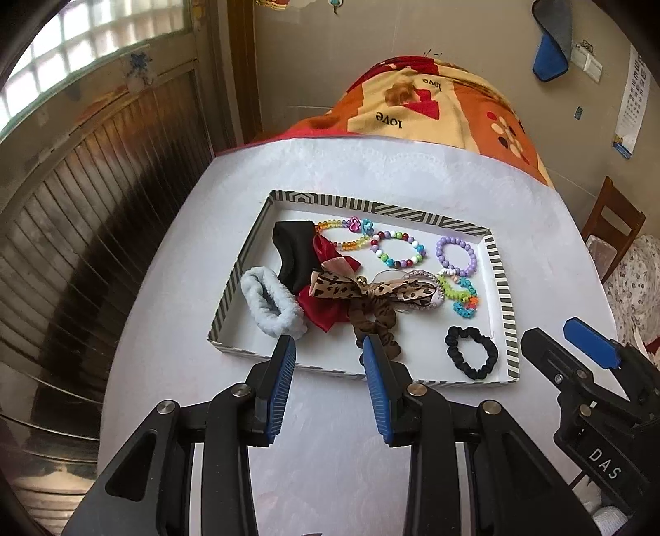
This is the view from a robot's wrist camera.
distance camera to the surface at (248, 393): 7.5 centimetres.
farther one between the surface at (341, 191) and the surface at (358, 329): The surface at (341, 191).
camera-to-surface at (327, 174) distance: 37.9 centimetres.
Euclidean the surface at (341, 191)–the surface at (173, 285): 27.7 centimetres.
the surface at (410, 215) depth: 33.8 centimetres.
range to the surface at (154, 93): 28.6 centimetres.
depth reading for the surface at (173, 285): 28.6 centimetres.
true distance the surface at (410, 215) to the surface at (358, 329): 18.8 centimetres.
